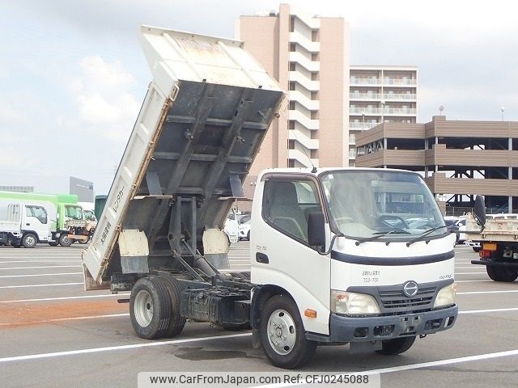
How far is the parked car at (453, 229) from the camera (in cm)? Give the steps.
Opposite edges: (453, 219), (456, 244)
Real span ≈ 29.8 cm
Span in pixels = √((456 - 453)² + (244 - 219)²) = 25 px
Focal length ≈ 730 px
Distance = focal length × real span / span in pixels = 730 × 29.8 / 25 = 870.2 cm
